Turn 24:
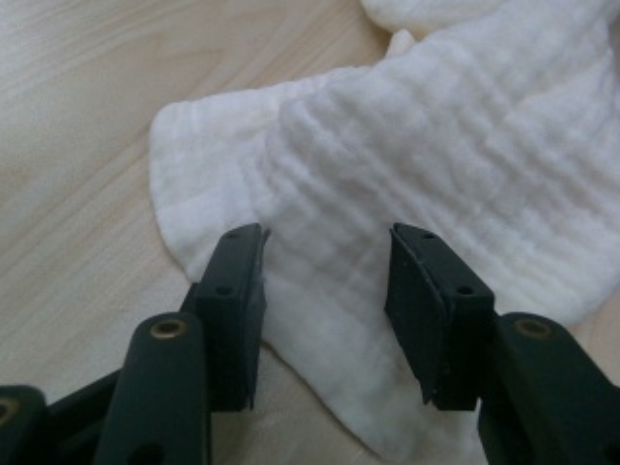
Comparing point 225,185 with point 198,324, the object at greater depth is point 225,185.
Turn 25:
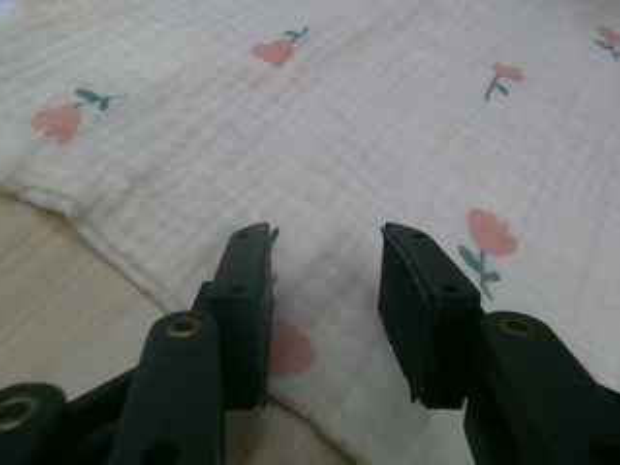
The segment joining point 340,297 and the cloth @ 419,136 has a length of 8.0 cm.
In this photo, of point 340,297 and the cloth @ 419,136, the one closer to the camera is point 340,297.
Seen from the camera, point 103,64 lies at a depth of 14.1 cm.
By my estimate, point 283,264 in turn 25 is 10.3 cm from the camera.
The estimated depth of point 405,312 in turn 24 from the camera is 8.8 cm.
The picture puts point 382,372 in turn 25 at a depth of 9.3 cm.
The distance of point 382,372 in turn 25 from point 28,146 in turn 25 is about 11.8 cm.
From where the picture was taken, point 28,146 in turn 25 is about 11.9 cm away.
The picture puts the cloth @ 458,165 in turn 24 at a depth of 11.2 cm.
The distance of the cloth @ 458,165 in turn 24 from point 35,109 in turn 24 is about 12.7 cm.
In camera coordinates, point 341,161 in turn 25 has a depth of 14.1 cm.
